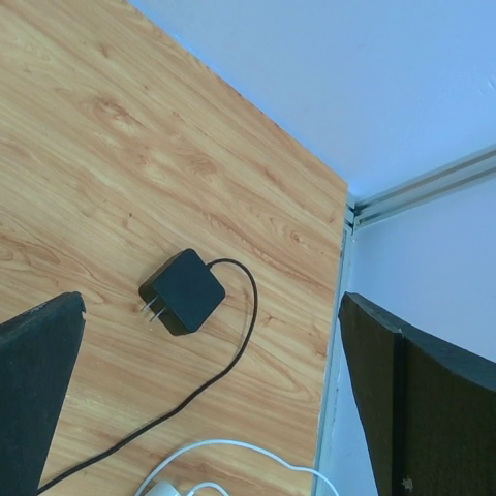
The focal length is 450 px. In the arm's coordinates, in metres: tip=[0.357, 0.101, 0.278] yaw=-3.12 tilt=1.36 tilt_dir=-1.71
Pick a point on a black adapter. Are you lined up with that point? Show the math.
Black adapter: at (181, 291)
Spot straight below the gripper: (15, 384)
Offset right in the picture ≈ 0.120 m
Offset up in the picture ≈ 0.090 m
Picture right, in the arm's axes = (cos(yaw), sin(yaw)) = (cos(-3.12), sin(-3.12)) = (-1.000, -0.022)
Picture up, in the arm's axes = (-sin(yaw), cos(yaw)) = (0.022, -1.000)
Move = offset right × picture right + offset up × picture up = 0.120 × (-1.000, -0.022) + 0.090 × (0.022, -1.000) = (-0.118, -0.093) m
Goal = tip + move = (0.357, 0.101) + (-0.118, -0.093) = (0.239, 0.008) m
Distance to move = √((-0.118)² + (-0.093)²) = 0.150 m
Lined up (within 0.02 m)? 0.150 ≥ 0.02, so no
